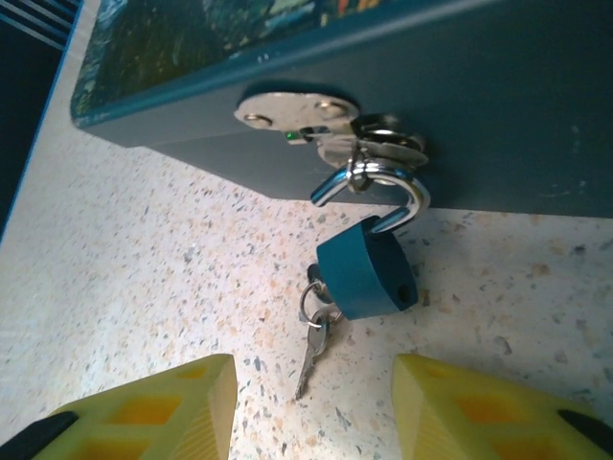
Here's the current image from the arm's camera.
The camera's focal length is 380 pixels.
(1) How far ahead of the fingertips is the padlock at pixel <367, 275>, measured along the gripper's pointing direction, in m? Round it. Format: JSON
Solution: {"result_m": 0.01}
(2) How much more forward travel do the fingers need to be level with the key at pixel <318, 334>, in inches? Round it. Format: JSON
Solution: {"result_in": 1}
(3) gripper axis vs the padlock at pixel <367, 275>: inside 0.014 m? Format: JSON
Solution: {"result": false}
